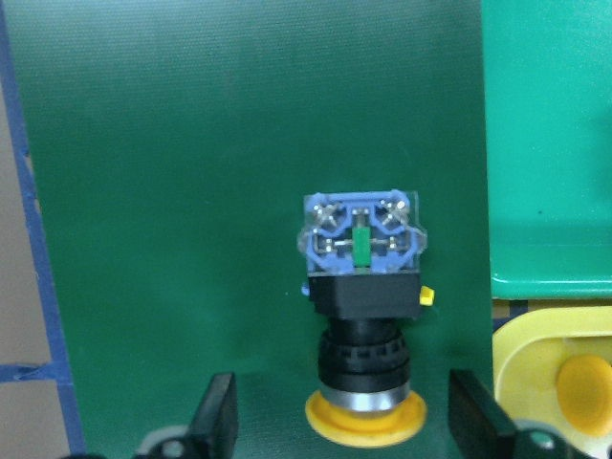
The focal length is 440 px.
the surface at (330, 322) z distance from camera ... 0.14 m
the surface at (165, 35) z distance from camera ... 0.14 m
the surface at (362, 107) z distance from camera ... 0.15 m
